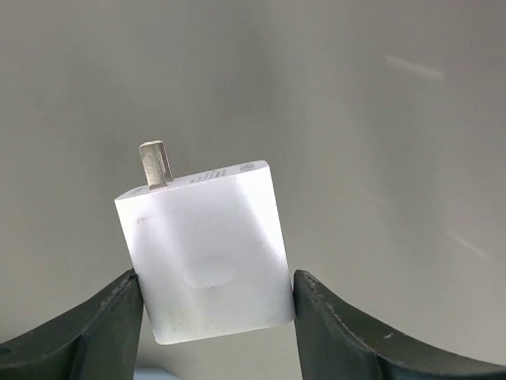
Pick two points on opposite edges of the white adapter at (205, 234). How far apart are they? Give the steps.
True size ≈ 5.2 cm
Edges: (128, 249), (279, 221)
Size in pixels = √((279 − 128)² + (249 − 221)²) = 154 px
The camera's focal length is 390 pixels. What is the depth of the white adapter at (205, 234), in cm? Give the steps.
Distance from the camera = focal length × true size ÷ size in pixels = 390 × 5.2 ÷ 154 = 13.2 cm
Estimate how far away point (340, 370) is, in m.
0.089
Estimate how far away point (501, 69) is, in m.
0.207
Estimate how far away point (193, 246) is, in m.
0.128
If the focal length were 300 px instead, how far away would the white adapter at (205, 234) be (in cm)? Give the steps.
Distance from the camera = focal length × true size ÷ size in pixels = 300 × 5.2 ÷ 154 = 10.1 cm
